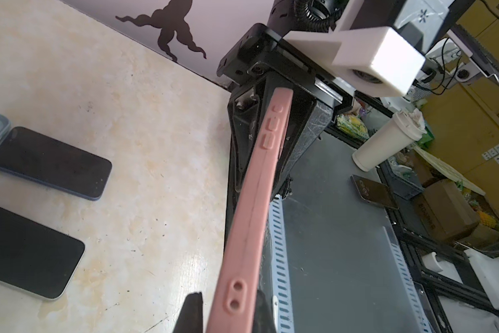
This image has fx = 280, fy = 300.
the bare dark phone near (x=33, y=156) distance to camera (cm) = 40
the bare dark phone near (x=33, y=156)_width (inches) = 3
